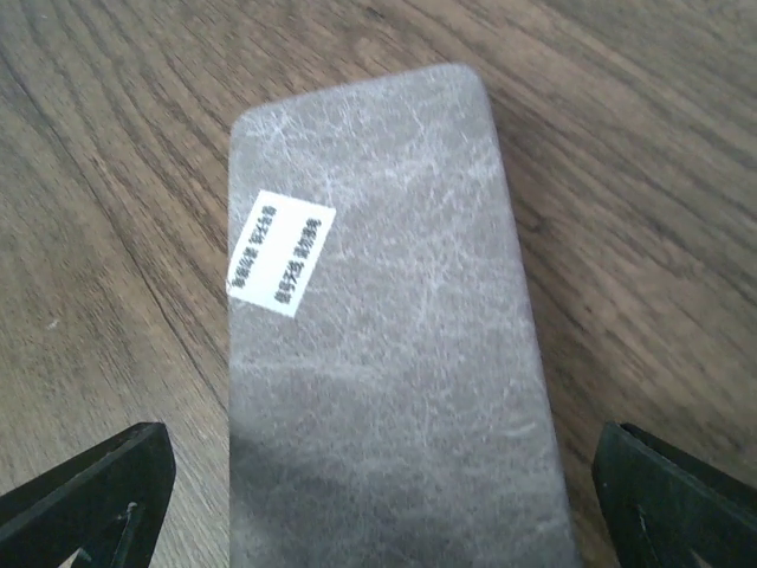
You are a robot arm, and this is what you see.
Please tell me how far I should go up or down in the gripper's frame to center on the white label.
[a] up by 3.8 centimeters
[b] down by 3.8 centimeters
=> [a] up by 3.8 centimeters
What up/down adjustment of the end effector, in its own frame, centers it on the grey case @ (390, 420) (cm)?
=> up by 1.0 centimeters
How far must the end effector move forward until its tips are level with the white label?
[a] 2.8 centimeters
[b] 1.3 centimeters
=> [a] 2.8 centimeters
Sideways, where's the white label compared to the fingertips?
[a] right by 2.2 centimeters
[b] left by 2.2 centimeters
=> [b] left by 2.2 centimeters
